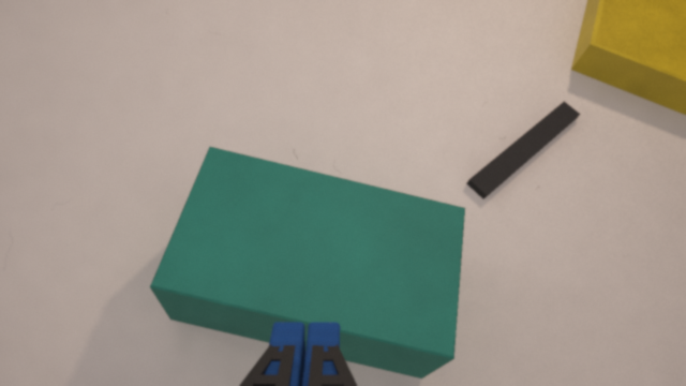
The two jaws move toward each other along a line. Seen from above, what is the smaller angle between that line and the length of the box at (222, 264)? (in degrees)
11
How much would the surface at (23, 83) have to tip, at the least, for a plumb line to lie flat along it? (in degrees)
90
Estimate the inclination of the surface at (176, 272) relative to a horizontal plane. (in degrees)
0
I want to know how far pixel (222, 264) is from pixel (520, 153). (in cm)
19.8
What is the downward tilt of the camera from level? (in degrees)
59
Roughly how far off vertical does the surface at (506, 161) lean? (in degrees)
90
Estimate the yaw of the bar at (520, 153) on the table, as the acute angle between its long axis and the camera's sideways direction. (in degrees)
42
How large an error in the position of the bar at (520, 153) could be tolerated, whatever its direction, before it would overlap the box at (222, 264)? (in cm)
4.6
